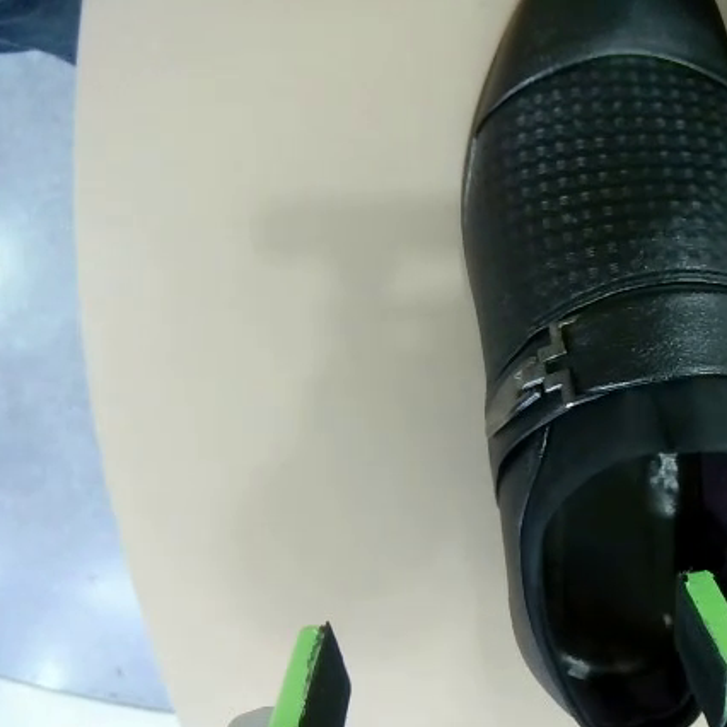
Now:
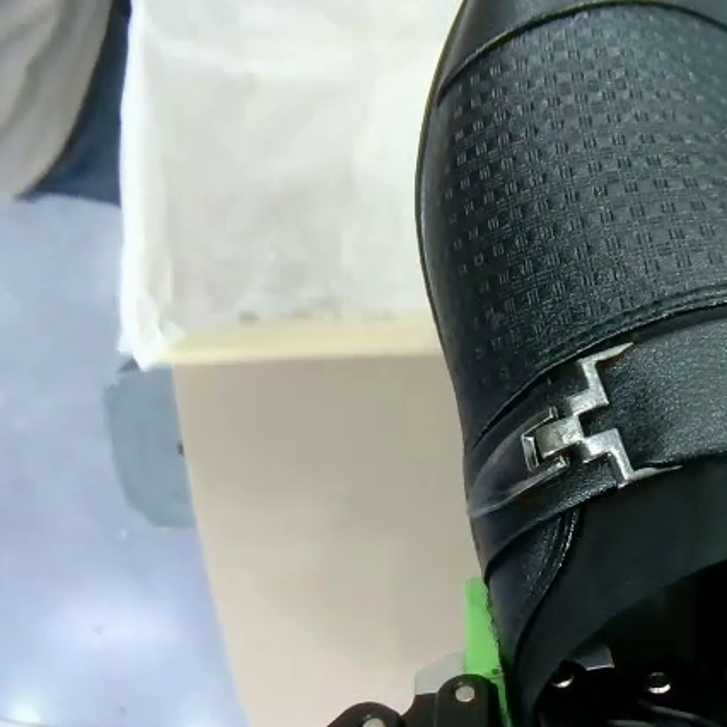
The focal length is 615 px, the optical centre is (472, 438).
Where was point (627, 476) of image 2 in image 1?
moved
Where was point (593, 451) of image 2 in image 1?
moved
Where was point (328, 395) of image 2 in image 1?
[313, 41]
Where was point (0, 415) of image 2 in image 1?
[2, 338]
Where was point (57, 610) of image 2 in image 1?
[56, 559]
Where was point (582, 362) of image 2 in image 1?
moved
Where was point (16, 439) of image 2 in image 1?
[17, 365]
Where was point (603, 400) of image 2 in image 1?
moved
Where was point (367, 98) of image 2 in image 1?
out of view
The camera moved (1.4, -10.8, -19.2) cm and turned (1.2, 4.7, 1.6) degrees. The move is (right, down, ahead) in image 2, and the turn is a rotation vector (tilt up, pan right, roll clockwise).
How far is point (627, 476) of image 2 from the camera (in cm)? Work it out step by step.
In image 1: it moved, so can't triangulate
Depth by eye ≈ 8.8 cm
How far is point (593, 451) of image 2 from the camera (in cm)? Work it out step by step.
In image 1: it moved, so can't triangulate
Depth by eye ≈ 9.0 cm
